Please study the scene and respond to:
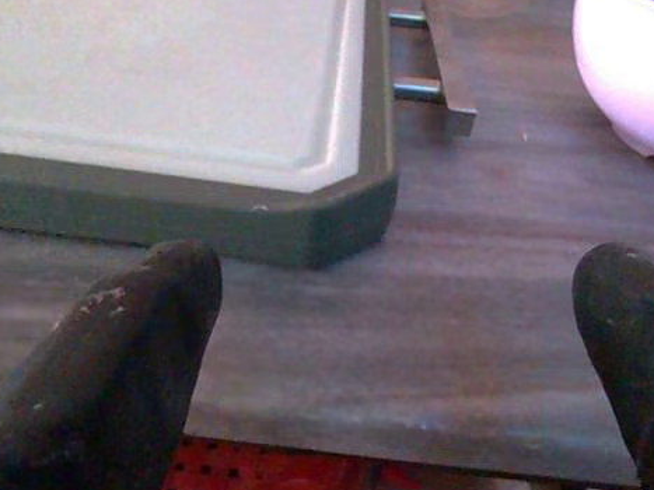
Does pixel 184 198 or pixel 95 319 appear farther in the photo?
pixel 184 198

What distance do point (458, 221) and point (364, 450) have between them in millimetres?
81

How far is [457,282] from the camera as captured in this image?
0.156m

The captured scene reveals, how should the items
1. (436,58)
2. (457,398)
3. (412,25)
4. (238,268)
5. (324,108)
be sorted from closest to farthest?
(457,398) → (238,268) → (324,108) → (436,58) → (412,25)

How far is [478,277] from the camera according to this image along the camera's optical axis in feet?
0.520

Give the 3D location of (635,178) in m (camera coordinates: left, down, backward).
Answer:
(-0.118, -0.025, -0.211)

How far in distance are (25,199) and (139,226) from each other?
2.8 centimetres

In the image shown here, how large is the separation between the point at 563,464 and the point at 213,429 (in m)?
0.078

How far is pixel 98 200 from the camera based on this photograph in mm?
142

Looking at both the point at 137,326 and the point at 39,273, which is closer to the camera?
the point at 137,326

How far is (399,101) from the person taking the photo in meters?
0.237

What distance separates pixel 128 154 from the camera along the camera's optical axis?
152mm

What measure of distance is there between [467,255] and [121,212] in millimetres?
95

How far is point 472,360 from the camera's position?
0.136 metres

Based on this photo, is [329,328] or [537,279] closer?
[329,328]

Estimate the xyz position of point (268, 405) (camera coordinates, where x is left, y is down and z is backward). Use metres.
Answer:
(0.012, 0.034, -0.124)

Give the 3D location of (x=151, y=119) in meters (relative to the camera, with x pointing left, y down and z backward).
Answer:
(0.050, -0.036, -0.167)

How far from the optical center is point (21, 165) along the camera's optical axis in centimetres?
14.4

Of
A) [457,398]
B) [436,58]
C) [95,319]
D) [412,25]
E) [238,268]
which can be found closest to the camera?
[95,319]

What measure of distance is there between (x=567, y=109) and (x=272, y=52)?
0.136 m

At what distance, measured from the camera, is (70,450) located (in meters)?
0.059

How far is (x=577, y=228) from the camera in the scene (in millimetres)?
182

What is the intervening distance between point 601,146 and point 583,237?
0.230 feet
